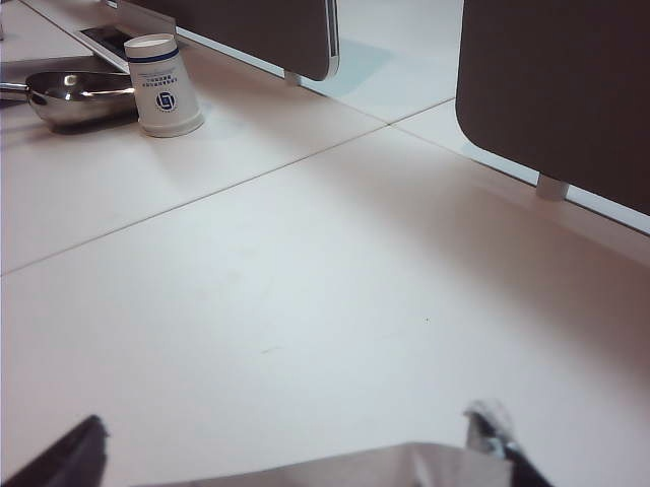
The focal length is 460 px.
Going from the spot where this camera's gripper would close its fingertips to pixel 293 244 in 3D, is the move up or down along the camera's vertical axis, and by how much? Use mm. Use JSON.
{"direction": "up", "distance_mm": 36}

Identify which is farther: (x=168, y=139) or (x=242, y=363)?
(x=168, y=139)

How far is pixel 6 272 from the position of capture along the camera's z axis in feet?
1.16

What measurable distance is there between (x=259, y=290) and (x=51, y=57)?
0.79 m

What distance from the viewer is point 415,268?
324mm

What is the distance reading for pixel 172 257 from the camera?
1.160 ft

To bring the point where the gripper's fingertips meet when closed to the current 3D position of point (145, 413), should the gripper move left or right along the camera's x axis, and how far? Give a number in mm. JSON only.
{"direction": "left", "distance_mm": 89}

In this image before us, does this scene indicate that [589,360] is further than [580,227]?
No

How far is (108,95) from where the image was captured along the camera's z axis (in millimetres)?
549

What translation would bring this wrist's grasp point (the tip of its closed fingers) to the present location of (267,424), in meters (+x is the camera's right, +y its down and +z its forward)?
(-0.023, 0.056, 0.141)

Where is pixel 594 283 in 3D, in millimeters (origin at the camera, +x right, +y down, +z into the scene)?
(171, 27, 301)

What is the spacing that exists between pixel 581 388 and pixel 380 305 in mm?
118

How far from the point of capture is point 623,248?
326 millimetres

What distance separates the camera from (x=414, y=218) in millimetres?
372

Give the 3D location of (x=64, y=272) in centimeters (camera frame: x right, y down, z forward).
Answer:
(-19.9, 2.3, 34.7)

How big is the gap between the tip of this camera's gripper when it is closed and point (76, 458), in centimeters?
3.8

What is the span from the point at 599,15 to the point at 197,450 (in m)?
0.34

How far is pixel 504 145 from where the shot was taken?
1.283 ft

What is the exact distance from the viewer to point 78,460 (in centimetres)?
8.0

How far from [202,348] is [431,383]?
13.5 centimetres

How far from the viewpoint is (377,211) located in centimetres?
38.4

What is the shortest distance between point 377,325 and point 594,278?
148mm

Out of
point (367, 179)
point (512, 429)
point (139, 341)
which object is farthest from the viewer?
point (367, 179)

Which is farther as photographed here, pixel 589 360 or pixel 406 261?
pixel 406 261

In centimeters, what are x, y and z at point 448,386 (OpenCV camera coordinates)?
(6.3, 7.7, 24.7)

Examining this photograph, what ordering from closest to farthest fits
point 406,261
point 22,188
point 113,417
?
point 113,417 → point 406,261 → point 22,188

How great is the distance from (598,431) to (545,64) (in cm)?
24.4
